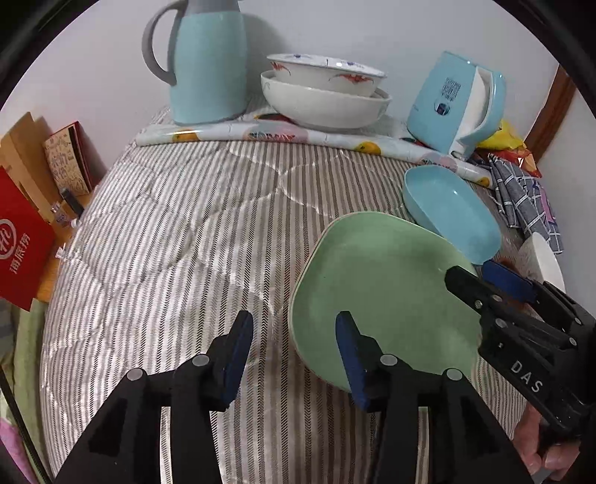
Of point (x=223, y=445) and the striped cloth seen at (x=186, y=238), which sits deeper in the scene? The striped cloth seen at (x=186, y=238)
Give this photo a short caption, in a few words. Robot grippers near assorted kitchenware
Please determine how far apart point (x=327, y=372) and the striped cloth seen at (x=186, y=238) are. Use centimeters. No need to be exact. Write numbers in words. Sixteen centimetres
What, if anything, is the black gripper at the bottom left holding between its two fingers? It isn't holding anything; its fingers are open and empty.
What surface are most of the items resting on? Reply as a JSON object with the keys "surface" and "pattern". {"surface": "quilted fabric", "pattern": "stripes"}
